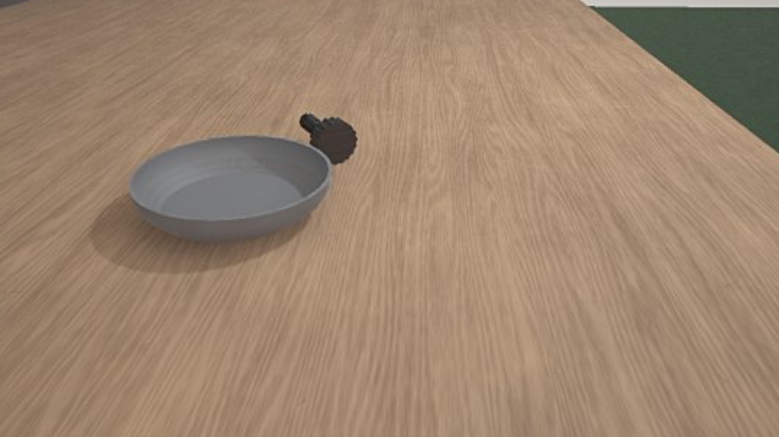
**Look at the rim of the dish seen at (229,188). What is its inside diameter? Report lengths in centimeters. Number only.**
10

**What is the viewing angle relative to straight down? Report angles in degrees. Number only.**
61

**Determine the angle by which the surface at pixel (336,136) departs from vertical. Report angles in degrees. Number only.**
0

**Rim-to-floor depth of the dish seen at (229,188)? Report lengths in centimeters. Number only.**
2

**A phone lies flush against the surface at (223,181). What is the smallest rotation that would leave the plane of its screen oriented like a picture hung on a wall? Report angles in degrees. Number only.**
89

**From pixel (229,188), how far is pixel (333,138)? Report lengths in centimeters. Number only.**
7

